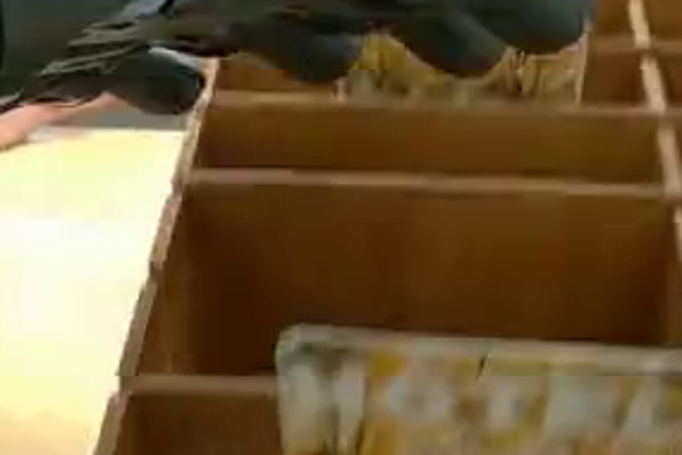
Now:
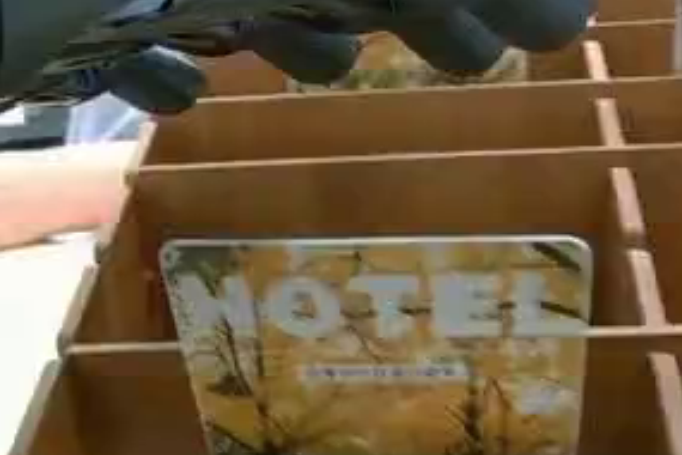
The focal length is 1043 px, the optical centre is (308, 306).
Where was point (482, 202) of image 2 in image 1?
[541, 236]
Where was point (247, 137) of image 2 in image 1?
[298, 142]
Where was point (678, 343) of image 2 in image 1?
out of view
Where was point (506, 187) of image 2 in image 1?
[566, 224]
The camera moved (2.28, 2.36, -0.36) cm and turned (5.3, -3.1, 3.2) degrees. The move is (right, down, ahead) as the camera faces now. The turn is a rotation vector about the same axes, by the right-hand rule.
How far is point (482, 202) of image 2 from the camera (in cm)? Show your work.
Same point in image 1: (541, 236)
Lens distortion: small
With the camera's turn undone = (541, 236) rotated by (-5.3, 3.1, -3.2) degrees = (599, 318)
Parallax in x = 599 - 482 = 117 px
Pixels from centre = 599 - 308 = 291 px
Depth = (focal length * move right - pixels from centre * move ahead) / parallax = (1043 * 2.28 - 291 * (-0.36)) / 117 = (2378.04 - (-104.76)) / 117 = 2482.8 / 117 = 21.2 cm
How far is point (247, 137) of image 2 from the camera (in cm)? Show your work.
Same point in image 1: (298, 142)
Lens distortion: small
With the camera's turn undone = (298, 142) rotated by (-5.3, 3.1, -3.2) degrees = (348, 239)
Parallax in y = 239 - 137 = 102 px
Pixels from centre = 239 - 306 = -67 px
Depth = (focal length * move down - pixels from centre * move ahead) / parallax = (1043 * 2.36 - (-67) * (-0.36)) / 102 = (2461.48 - 24.12) / 102 = 2437.36 / 102 = 23.9 cm
